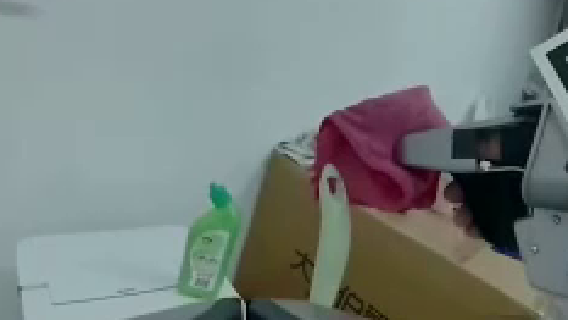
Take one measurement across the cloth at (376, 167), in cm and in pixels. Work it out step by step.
True size ≈ 8.9 cm
Edge pixels: (373, 208), (384, 96)
Size in the image = √((384 − 373)² + (208 − 96)²) = 113 px
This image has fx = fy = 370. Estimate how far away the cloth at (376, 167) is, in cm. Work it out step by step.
Depth = focal length × true size / size in the image = 370 × 8.9 / 113 = 29.1 cm
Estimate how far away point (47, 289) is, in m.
0.52
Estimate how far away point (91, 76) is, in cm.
69.0
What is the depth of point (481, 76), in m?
1.84
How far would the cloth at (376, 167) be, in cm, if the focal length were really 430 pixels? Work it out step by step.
Depth = focal length × true size / size in the image = 430 × 8.9 / 113 = 33.9 cm
